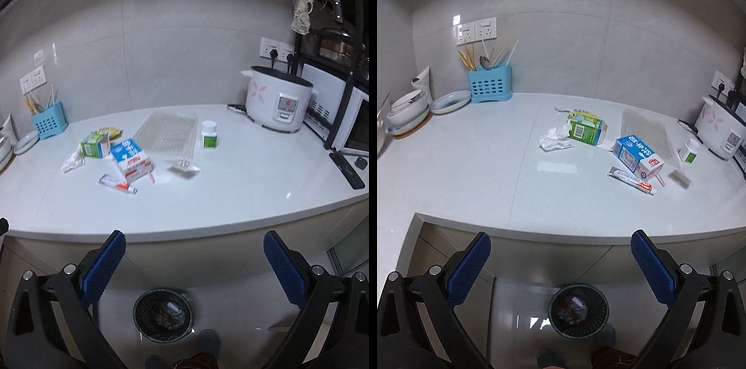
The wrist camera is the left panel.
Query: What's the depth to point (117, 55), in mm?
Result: 485 millimetres
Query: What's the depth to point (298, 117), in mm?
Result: 463 millimetres
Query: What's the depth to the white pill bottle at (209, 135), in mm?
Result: 423 millimetres
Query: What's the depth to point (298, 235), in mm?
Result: 451 millimetres
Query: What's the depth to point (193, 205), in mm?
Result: 332 millimetres
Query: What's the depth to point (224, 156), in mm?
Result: 432 millimetres
